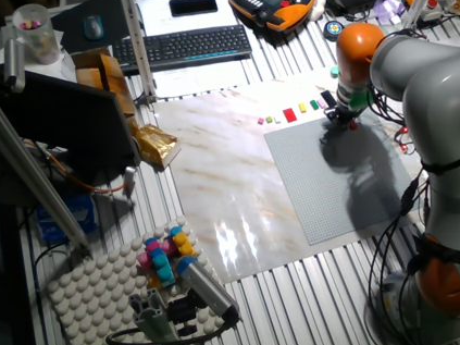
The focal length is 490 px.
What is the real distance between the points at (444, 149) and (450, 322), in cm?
36.3
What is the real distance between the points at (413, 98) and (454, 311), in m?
0.427
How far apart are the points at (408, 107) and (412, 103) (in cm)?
1.3
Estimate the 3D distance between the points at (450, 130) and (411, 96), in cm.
8.7
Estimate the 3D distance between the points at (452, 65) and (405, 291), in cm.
57.6
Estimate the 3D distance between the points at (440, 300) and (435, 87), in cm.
41.6
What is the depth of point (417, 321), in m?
1.153
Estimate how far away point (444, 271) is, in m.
0.938
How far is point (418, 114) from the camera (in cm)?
84.1
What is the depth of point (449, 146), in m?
0.850
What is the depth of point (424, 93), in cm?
82.8
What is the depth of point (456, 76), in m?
0.820
